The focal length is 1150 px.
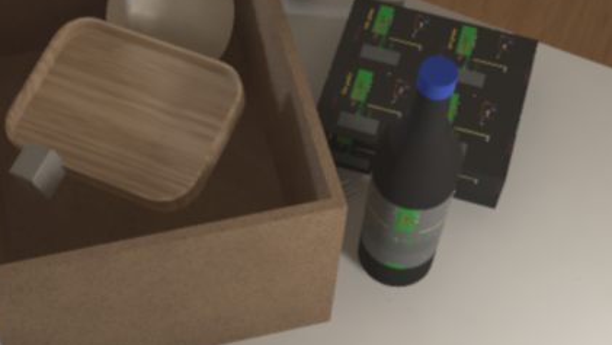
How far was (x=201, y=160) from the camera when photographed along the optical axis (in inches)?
39.75

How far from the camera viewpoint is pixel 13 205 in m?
1.165

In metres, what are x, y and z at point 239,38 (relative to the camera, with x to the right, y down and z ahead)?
(-0.074, -0.148, 1.278)

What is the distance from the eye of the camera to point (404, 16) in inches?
49.11

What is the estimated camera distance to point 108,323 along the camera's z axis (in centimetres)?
99.8

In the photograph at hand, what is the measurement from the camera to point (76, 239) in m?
1.148

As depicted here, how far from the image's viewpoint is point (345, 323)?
1116mm

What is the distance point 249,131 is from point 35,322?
0.357 metres

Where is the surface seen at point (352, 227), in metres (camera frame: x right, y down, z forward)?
(0.047, 0.056, 1.173)

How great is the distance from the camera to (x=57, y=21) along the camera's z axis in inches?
48.77

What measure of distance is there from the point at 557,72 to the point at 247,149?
36.0 cm

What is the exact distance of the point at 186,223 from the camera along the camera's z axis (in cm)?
116.4

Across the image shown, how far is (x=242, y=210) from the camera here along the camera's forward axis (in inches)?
46.25

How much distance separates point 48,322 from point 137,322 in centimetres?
8.2

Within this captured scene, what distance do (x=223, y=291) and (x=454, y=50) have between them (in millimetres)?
396

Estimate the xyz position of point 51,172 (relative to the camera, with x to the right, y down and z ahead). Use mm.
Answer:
(-220, 0, 990)
